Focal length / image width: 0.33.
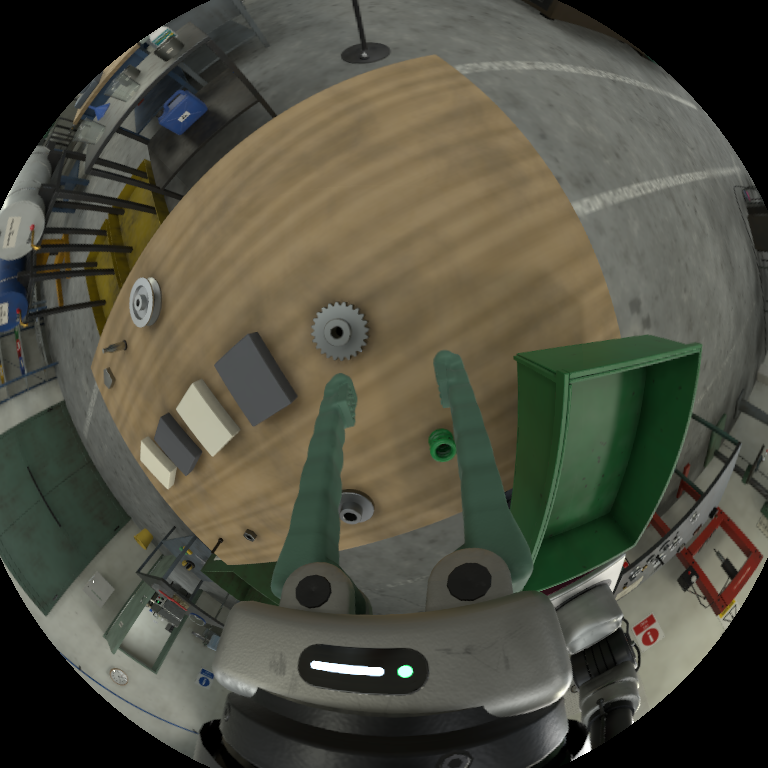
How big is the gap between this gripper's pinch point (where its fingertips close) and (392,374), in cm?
18.1

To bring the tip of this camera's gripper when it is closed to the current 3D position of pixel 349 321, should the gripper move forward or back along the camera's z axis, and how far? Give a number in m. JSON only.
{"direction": "forward", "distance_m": 0.147}

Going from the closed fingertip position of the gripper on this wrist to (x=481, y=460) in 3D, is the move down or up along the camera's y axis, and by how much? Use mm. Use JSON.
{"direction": "down", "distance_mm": 28}

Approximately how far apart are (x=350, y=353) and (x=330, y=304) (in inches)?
2.77

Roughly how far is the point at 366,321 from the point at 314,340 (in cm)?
7.5

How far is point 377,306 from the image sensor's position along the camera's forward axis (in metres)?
0.328

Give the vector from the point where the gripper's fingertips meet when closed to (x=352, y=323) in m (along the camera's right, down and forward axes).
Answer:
(-0.048, -0.075, 0.148)

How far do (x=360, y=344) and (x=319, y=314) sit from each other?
6.8 cm

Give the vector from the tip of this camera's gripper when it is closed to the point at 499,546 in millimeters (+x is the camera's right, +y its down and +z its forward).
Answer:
(20, 41, -127)

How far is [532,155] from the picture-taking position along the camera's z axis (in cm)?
23.2

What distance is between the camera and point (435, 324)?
33.0 centimetres

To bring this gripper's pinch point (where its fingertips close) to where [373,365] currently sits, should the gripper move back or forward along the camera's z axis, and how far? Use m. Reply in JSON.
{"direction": "forward", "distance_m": 0.179}

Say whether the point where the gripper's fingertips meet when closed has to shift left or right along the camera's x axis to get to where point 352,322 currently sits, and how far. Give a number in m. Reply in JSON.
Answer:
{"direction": "left", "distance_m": 0.048}

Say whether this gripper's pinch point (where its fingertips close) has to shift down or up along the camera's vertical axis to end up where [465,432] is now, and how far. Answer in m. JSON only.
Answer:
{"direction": "down", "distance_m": 0.021}

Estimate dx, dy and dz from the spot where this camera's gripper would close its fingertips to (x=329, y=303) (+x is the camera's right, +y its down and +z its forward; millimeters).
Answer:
(-78, -102, 142)

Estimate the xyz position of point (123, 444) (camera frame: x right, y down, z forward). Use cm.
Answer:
(-283.4, 65.8, 165.7)

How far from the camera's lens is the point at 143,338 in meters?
0.366

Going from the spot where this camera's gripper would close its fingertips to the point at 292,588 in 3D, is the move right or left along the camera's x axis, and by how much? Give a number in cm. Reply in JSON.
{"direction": "left", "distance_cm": 2.9}

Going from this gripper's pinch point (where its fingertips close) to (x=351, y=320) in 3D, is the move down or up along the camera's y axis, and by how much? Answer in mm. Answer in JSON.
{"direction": "up", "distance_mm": 79}

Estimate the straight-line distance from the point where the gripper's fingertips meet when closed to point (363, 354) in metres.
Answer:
0.183
